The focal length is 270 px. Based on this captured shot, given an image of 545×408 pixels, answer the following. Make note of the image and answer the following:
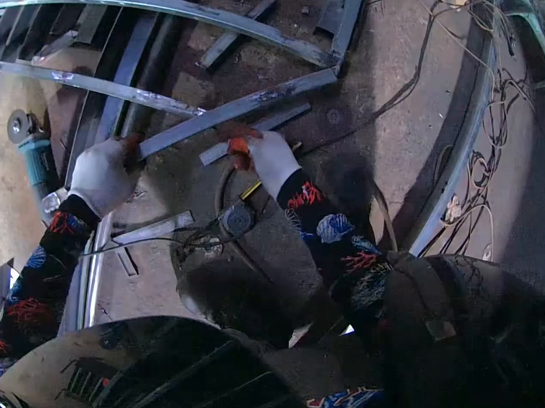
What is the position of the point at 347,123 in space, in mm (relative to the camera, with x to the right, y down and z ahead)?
(164, -167, 526)

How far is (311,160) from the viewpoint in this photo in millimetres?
516

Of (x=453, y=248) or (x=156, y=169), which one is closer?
(x=156, y=169)

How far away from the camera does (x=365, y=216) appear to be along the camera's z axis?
48.5 centimetres

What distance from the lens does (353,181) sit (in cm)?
48.7

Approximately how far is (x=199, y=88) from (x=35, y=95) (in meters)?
0.437

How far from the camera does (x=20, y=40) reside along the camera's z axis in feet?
1.023

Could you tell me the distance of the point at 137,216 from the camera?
51.2 centimetres

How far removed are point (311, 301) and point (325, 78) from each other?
48.3cm

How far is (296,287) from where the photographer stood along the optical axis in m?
0.589

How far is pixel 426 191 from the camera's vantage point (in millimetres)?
587

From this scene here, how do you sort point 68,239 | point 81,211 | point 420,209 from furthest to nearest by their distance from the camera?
point 420,209, point 81,211, point 68,239

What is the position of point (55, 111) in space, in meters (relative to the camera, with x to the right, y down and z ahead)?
(-0.484, -0.226, 0.427)

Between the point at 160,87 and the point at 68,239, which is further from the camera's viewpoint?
the point at 160,87

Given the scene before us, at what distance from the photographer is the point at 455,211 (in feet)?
2.003

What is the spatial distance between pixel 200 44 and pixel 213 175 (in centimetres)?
27.4

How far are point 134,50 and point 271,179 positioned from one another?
1.258ft

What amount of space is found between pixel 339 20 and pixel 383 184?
36.1 cm

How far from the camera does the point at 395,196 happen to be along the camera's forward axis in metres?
0.586

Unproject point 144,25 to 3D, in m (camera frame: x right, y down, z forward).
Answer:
(-0.237, -0.374, 0.402)

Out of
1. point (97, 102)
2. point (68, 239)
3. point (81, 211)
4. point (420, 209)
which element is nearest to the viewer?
point (68, 239)

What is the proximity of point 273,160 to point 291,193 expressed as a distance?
0.058 metres
